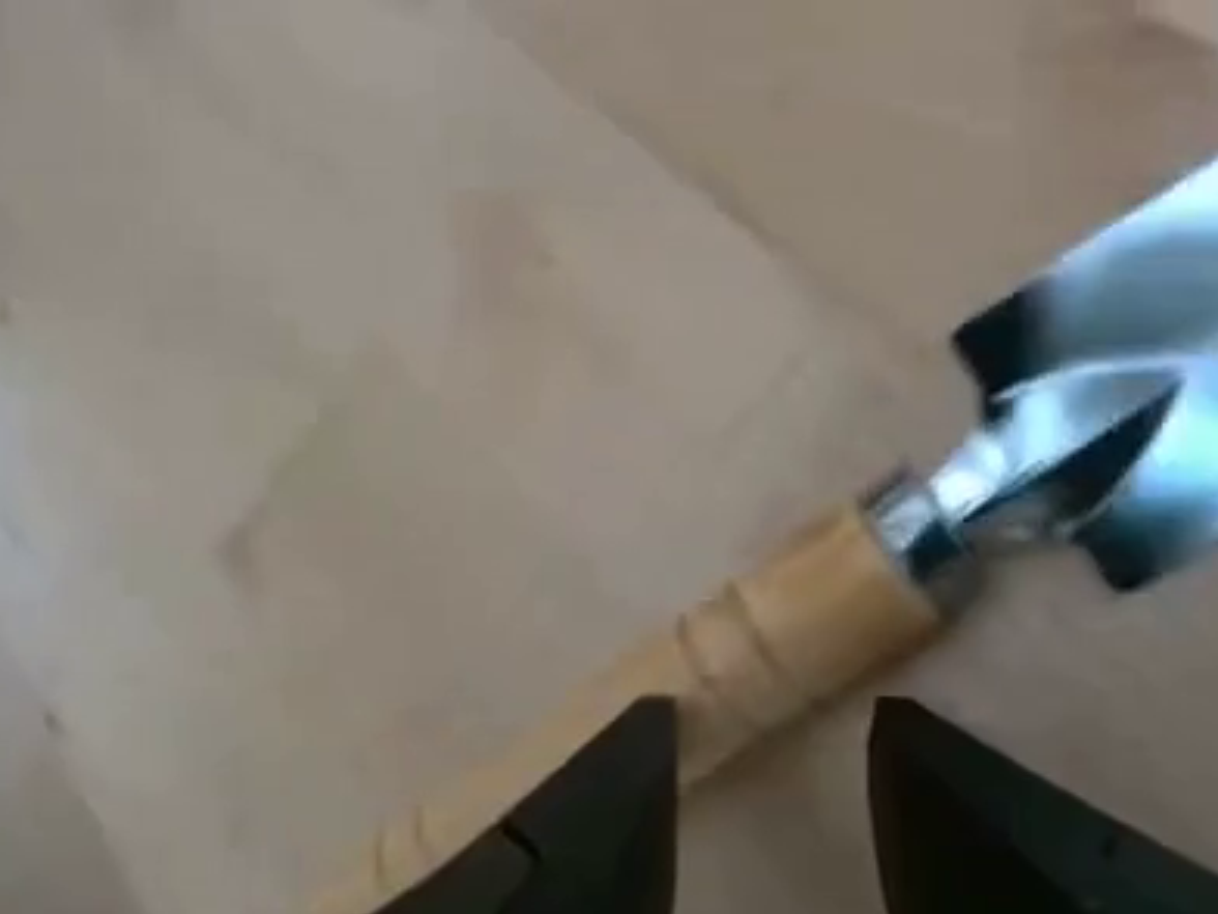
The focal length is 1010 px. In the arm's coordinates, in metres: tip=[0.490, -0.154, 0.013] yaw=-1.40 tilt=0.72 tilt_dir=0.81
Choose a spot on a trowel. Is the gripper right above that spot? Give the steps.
Trowel: pixel (821, 607)
Spot straight below the gripper: (767, 736)
Offset right in the picture ≈ 0.009 m
Offset up in the picture ≈ 0.013 m
Picture right, in the arm's axes = (cos(yaw), sin(yaw)) = (cos(-1.40), sin(-1.40)) = (0.170, -0.985)
Picture up, in the arm's axes = (-sin(yaw), cos(yaw)) = (0.985, 0.170)
Move = offset right × picture right + offset up × picture up = 0.009 × (0.170, -0.985) + 0.013 × (0.985, 0.170) = (0.014, -0.007) m
Goal = tip + move = (0.490, -0.154) + (0.014, -0.007) = (0.504, -0.161) m
Distance to move = √(0.014² + (-0.007)²) = 0.016 m
Lined up (within 0.02 m)? 0.016 < 0.02, so yes
